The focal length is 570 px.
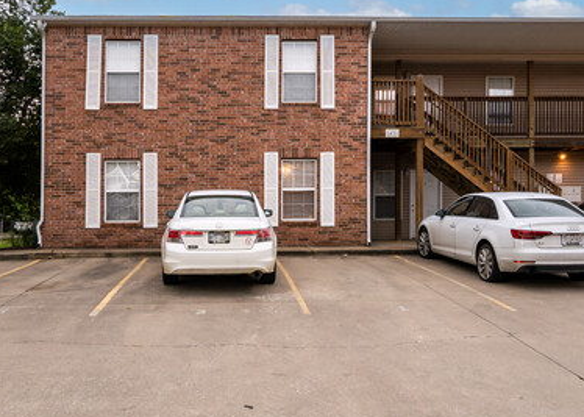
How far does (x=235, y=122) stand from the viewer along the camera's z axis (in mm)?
13920

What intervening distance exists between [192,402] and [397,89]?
11.6 meters

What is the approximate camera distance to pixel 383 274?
34.6 feet

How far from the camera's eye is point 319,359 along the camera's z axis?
5.63 meters

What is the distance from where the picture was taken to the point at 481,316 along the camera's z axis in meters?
7.41

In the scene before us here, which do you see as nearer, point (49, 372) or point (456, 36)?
point (49, 372)

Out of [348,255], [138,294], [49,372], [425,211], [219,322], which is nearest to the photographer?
[49,372]

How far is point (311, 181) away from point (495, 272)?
5.83 m

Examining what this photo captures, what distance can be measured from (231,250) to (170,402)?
13.1 ft

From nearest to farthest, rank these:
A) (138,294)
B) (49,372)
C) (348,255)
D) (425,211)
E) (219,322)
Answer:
1. (49,372)
2. (219,322)
3. (138,294)
4. (348,255)
5. (425,211)

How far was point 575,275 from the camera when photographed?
10171 millimetres

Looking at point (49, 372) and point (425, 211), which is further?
point (425, 211)

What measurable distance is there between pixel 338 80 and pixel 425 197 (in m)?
5.25

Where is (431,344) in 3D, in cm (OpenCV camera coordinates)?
(146, 141, 621)

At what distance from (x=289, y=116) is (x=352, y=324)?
7978 mm

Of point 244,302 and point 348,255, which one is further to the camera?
point 348,255

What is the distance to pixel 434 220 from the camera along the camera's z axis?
1196 cm

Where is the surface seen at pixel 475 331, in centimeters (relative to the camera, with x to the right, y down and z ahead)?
(207, 138, 669)

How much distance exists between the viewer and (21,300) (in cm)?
814

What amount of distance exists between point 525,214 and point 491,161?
5281 mm

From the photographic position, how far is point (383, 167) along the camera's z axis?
17.2 meters

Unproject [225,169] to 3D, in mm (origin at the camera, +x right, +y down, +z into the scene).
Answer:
(-1660, -988, 13966)

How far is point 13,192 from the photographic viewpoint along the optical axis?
59.5 feet
